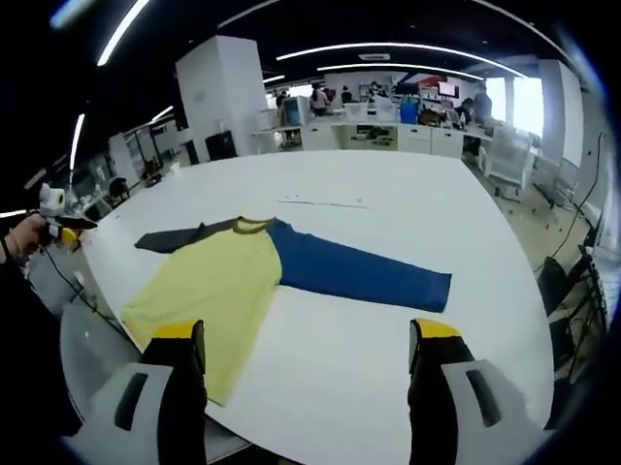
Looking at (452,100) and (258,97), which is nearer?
(258,97)

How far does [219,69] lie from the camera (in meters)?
2.028

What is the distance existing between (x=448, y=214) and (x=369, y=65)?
262.11 inches

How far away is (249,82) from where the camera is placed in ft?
8.416

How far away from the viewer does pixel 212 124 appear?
2.629m

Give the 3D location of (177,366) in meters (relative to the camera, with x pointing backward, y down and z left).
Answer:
(-0.058, 0.054, 0.052)

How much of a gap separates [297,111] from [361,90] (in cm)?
452.8

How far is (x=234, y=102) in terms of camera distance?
7.969 feet

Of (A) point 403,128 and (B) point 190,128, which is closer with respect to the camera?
(A) point 403,128

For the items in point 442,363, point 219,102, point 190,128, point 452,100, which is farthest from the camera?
point 452,100

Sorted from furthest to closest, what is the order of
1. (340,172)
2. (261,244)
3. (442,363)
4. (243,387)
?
(340,172)
(261,244)
(243,387)
(442,363)

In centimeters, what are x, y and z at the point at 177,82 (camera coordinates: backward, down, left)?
(-227.3, -259.5, 221.6)

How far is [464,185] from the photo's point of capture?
56.9 centimetres

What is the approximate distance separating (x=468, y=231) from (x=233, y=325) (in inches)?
21.41

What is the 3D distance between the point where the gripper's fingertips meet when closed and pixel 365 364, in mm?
167

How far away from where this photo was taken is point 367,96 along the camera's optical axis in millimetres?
5132

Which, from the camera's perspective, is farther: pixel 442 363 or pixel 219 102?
pixel 219 102

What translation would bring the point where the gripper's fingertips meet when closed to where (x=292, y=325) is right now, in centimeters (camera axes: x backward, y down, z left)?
(-16.9, 8.7, 3.3)

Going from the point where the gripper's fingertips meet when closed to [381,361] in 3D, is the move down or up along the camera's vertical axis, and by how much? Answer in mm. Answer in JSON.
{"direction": "down", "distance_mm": 116}

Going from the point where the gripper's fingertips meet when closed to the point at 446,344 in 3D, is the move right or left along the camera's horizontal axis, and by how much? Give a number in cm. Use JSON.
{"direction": "right", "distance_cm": 5.3}

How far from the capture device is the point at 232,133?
8.678ft

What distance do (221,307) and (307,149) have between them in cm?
240.2

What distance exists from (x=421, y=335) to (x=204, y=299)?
1.263 feet

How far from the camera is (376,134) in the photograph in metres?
4.135

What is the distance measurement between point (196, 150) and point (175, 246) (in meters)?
3.311

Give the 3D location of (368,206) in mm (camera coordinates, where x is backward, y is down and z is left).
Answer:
(-538, -73, -168)

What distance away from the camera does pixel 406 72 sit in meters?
4.078
